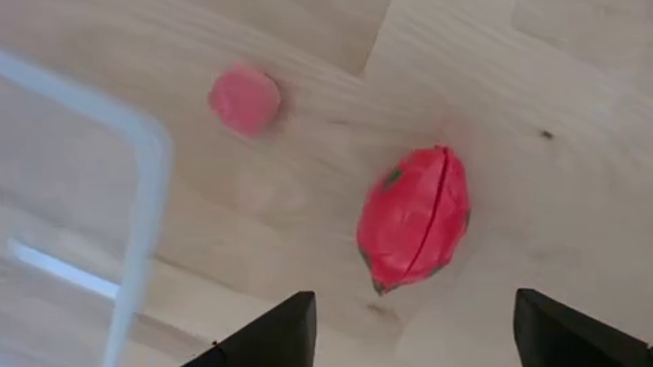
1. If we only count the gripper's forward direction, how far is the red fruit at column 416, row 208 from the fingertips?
8.4 cm
